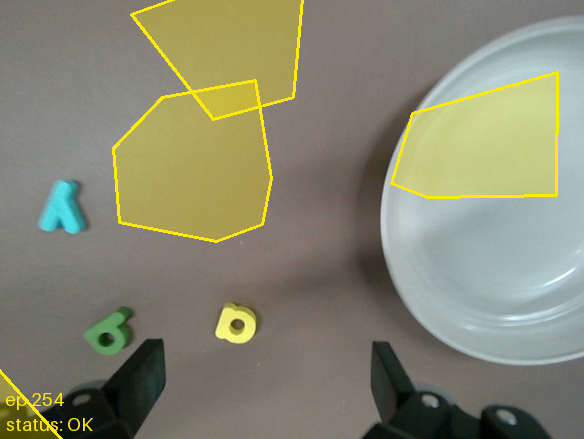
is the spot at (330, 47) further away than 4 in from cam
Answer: yep
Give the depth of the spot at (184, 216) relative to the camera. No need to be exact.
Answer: ~9 in
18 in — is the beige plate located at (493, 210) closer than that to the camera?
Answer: yep
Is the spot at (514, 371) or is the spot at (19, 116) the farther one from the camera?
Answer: the spot at (514, 371)
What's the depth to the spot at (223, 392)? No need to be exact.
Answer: ~10 in
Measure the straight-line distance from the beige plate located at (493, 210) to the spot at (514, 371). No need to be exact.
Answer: ~5 in
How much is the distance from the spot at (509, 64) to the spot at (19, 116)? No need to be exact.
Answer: ~11 in
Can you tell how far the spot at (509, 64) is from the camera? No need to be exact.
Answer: ~8 in
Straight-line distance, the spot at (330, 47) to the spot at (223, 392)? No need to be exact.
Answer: ~10 in
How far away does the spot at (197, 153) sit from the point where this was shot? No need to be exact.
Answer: ~9 in
